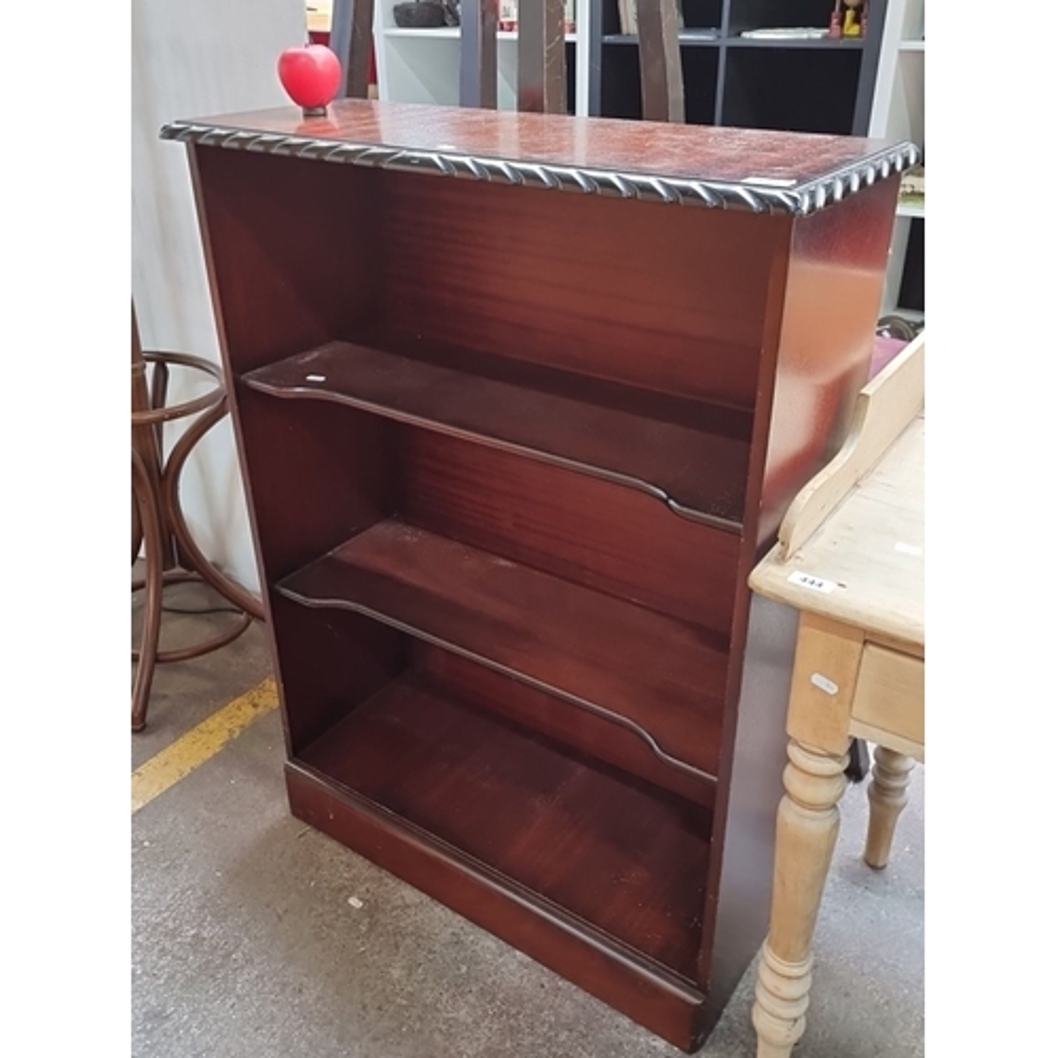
[request] Need the farther of the bookcase shelf located at (544, 496) and pixel (853, 709) from the camera. Use a full sentence.
[reply] Seen from the camera, of the bookcase shelf located at (544, 496) and pixel (853, 709) the further one is the bookcase shelf located at (544, 496).
[request] Tell me which of the red apple ornament and pixel (494, 538) is more distant from the lens. Use a full sentence.
[reply] Between pixel (494, 538) and the red apple ornament, the one that lies farther from the camera is pixel (494, 538).
[request] What is the distance between the camera and pixel (904, 908)? Use a full sentence.
[reply] Seen from the camera, pixel (904, 908) lies at a depth of 2.23 meters.
[request] depth of pixel (375, 578)
Use a full sentence.
[reply] Along the camera's viewing axis, pixel (375, 578) is 2.21 meters out.
